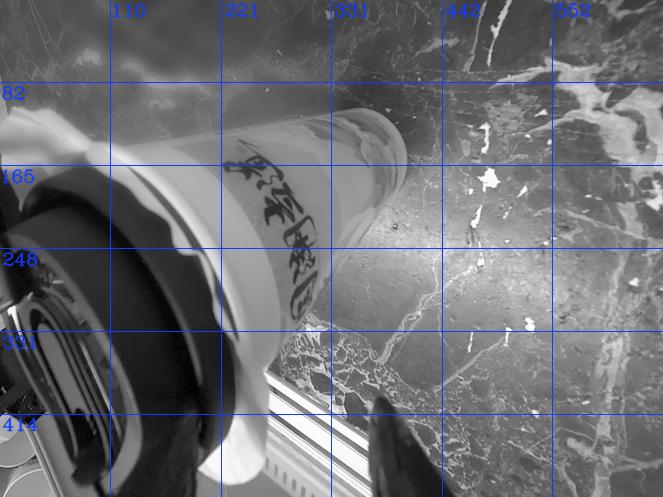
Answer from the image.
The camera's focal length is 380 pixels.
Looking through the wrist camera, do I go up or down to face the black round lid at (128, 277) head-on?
up
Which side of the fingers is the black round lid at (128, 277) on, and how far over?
36 mm left
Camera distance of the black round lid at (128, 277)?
around 88 mm
